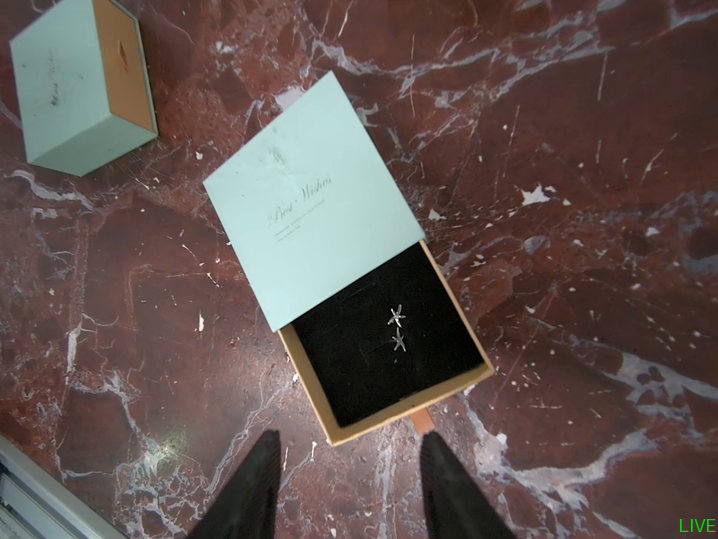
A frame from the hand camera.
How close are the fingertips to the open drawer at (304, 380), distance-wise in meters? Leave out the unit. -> 0.069
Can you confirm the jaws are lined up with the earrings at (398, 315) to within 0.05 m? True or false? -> True.
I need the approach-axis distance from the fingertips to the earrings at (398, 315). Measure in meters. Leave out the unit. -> 0.068
